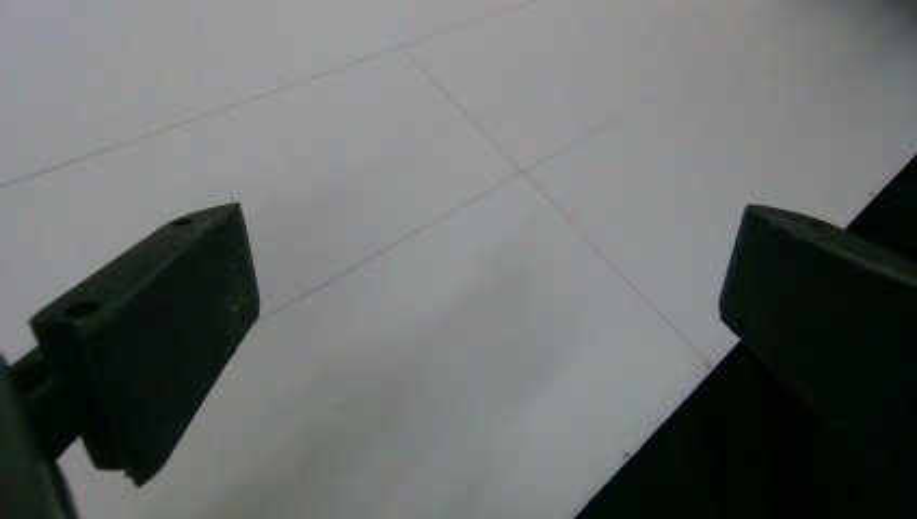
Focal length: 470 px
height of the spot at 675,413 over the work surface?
0.0 centimeters.
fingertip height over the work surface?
6.4 centimeters.
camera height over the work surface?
15.3 centimeters.
